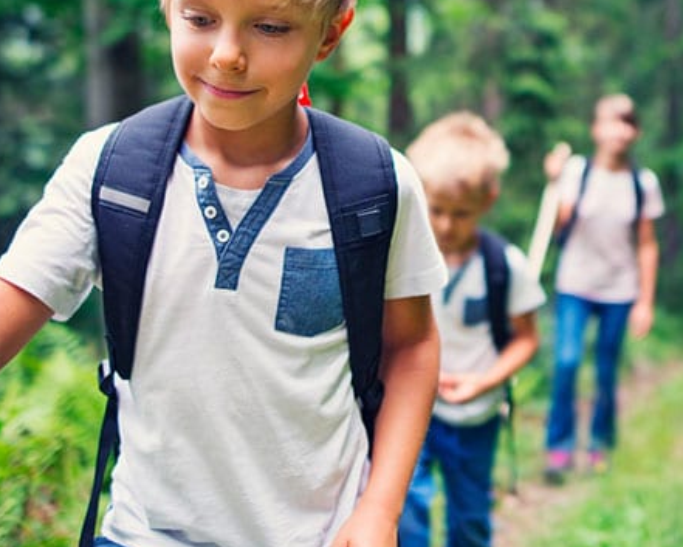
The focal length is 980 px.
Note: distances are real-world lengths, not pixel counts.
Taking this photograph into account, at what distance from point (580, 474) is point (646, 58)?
40.0 feet

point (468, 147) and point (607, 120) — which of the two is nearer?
point (468, 147)

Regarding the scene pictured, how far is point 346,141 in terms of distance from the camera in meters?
1.96

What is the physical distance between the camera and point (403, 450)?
1.98 meters

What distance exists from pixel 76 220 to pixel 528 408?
716cm

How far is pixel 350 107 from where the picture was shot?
494 inches

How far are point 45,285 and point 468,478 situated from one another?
98.6 inches

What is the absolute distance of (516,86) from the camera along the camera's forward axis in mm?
10518

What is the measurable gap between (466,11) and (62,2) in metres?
4.17

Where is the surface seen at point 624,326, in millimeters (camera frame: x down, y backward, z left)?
(347, -6550, -1869)

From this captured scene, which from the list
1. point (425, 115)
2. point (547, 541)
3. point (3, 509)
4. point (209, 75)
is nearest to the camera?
point (209, 75)

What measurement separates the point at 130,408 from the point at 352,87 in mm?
6043

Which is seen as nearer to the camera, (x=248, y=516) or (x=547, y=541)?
(x=248, y=516)

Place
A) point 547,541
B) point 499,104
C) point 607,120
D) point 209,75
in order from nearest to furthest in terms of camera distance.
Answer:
point 209,75 → point 547,541 → point 607,120 → point 499,104

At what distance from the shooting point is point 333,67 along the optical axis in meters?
8.88

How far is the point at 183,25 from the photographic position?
5.79 ft

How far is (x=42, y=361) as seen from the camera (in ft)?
17.5

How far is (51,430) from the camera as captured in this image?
4.19m

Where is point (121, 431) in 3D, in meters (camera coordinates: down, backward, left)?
(0.32, -1.99, 0.45)

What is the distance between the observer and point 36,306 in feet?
5.87

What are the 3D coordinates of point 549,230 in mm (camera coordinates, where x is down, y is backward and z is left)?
(-269, -6107, -1281)

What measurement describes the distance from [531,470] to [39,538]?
145 inches

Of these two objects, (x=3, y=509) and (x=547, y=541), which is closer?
(x=3, y=509)
